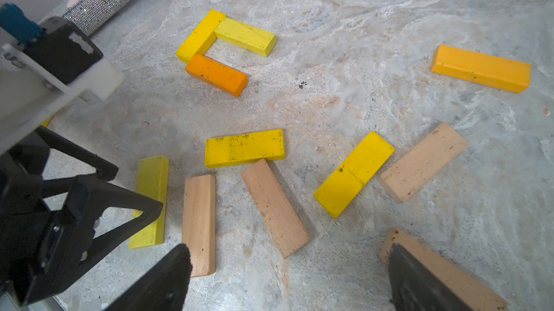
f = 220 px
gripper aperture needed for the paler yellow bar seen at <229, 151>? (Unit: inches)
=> Something like 1.2 in.
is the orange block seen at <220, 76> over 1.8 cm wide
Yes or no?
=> Yes.
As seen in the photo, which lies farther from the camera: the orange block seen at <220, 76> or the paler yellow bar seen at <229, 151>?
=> Looks like the orange block.
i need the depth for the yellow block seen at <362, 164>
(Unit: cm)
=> It's 21.9 cm away.
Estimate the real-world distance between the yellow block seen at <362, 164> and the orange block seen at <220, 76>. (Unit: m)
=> My estimate is 0.205 m.
